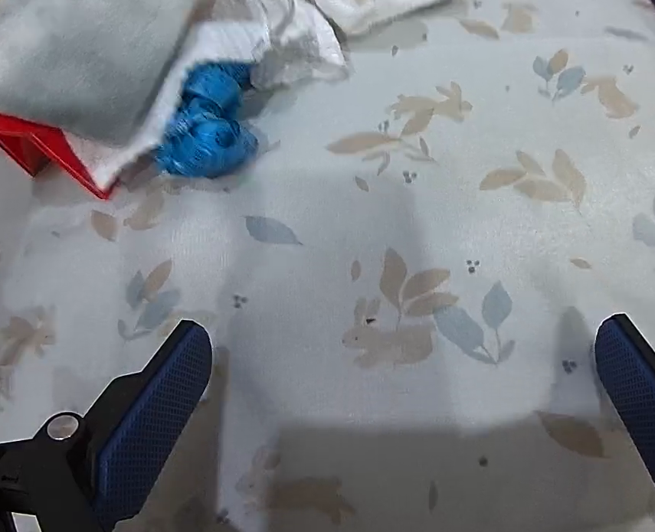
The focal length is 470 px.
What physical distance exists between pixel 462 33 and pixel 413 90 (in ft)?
0.130

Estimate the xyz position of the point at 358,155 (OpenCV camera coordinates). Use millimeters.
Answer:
(10, -36, 150)

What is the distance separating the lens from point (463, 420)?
0.109 m

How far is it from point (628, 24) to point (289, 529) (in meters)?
0.225

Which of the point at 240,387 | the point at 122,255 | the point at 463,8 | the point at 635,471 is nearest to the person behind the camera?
the point at 635,471

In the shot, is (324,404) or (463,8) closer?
(324,404)

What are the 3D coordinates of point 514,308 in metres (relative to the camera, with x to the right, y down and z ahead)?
(0.049, 0.012, 0.118)

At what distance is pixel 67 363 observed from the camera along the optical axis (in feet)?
0.442

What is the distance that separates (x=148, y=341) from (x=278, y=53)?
0.111 metres

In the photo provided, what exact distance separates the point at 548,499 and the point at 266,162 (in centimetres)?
13.0

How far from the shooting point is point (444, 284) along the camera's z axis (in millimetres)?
126

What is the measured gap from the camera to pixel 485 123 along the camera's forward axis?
0.146 meters

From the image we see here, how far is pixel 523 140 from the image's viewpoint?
0.141 meters

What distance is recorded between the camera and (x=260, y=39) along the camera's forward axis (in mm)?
150

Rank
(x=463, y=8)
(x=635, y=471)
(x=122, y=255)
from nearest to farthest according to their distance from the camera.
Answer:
1. (x=635, y=471)
2. (x=122, y=255)
3. (x=463, y=8)

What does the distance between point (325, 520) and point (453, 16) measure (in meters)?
0.188

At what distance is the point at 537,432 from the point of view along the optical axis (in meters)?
0.103

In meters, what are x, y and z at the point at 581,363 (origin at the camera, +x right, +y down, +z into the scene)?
(0.063, 0.027, 0.108)

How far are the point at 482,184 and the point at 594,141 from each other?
44 mm

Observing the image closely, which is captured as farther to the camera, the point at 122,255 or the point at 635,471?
the point at 122,255

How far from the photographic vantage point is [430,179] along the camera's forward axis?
0.462 ft

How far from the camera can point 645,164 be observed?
0.417 ft

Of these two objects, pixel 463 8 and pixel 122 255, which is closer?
pixel 122 255
